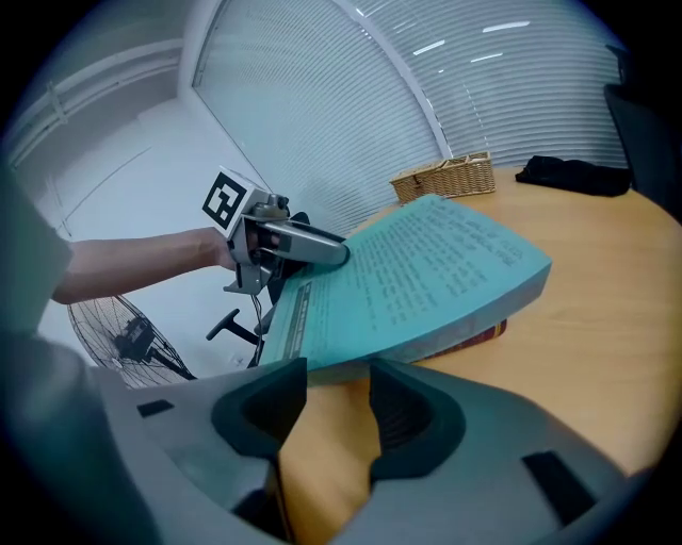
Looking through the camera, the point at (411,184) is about 42.2 centimeters away.
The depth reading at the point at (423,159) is 51.0 centimeters.
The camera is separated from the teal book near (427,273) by 10.1 centimeters.
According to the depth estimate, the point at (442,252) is 10.2 centimeters from the camera.
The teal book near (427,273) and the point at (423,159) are 67.3 centimeters apart.
